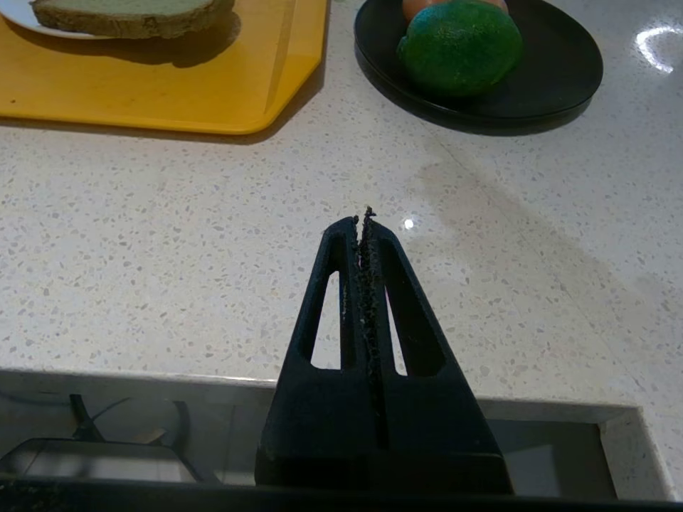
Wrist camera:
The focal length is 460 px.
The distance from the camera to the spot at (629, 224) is 12.3 in.
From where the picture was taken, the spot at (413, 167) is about 12.7 in away.
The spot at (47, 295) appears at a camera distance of 9.4 in.
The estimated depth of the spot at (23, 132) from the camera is 11.9 in.
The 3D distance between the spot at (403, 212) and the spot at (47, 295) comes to 8.5 in.
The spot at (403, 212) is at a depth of 11.7 in.
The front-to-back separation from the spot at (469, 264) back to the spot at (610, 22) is 7.1 in.
